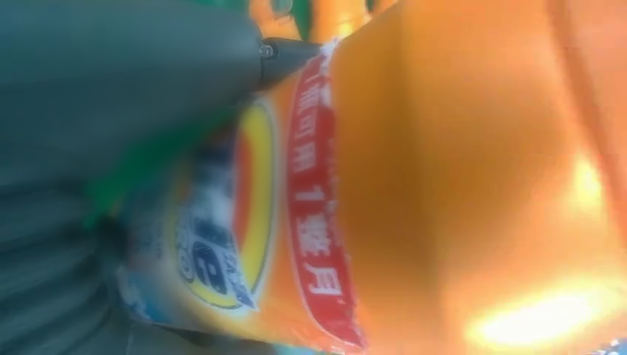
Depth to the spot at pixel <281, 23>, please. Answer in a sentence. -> Judging by eye, the spot at pixel <281, 23> is 26.0 cm from the camera.
